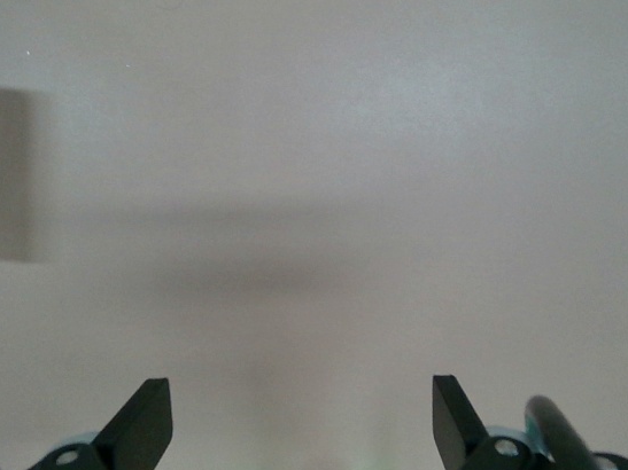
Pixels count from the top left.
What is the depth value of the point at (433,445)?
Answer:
About 69.1 centimeters from the camera.
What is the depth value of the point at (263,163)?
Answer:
About 62.6 centimeters from the camera.
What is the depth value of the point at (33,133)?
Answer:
About 64.6 centimeters from the camera.
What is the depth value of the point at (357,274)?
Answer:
About 64.6 centimeters from the camera.
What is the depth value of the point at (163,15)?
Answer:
About 59.7 centimeters from the camera.
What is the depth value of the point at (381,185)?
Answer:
About 61.7 centimeters from the camera.
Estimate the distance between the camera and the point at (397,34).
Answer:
Estimated at 57.5 centimeters.
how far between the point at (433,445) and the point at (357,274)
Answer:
Just about 30.1 centimeters.
